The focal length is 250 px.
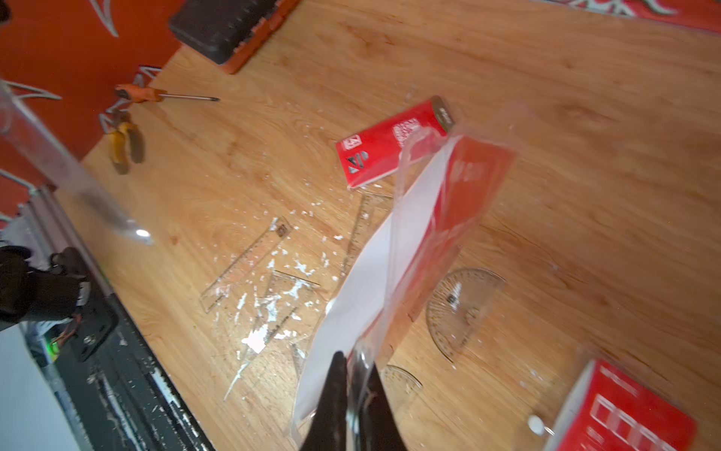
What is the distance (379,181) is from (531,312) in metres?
0.221

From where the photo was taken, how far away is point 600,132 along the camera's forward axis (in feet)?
0.971

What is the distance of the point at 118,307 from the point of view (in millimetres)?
390

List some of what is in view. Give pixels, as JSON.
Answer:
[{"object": "pouch", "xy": [420, 233]}]

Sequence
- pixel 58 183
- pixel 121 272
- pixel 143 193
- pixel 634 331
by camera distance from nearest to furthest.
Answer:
pixel 634 331, pixel 121 272, pixel 143 193, pixel 58 183

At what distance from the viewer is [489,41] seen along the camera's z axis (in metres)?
0.374

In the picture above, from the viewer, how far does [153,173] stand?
0.465 metres

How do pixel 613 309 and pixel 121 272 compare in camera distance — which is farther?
pixel 121 272

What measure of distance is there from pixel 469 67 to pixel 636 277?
12.07 inches

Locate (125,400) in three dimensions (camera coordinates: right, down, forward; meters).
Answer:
(-0.304, 0.227, 0.339)

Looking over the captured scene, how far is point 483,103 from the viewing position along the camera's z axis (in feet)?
1.132

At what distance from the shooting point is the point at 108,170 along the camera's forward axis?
501 millimetres

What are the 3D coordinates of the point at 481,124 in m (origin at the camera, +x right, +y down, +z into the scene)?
(0.172, -0.118, 0.336)

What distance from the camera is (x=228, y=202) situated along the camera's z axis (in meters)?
0.401

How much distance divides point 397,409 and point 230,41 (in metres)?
0.583

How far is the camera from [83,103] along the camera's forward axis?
53.0cm

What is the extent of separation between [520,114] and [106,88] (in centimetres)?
79.5
